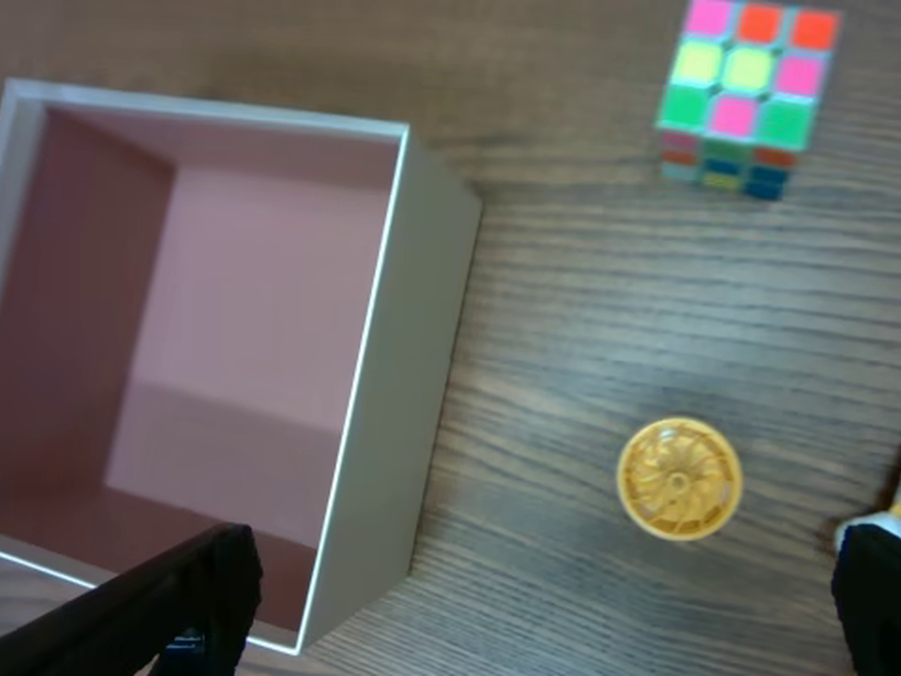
If I'm the end effector, what's the offset to the colour-tiled puzzle cube seen at column 757, row 46 from my fingertips (mm)?
right: 82 millimeters, up: 76 millimeters and forward: 182 millimeters
you're the gripper. is the yellow disc seen at column 678, row 466 less than 120 millimeters from your fingertips?
no
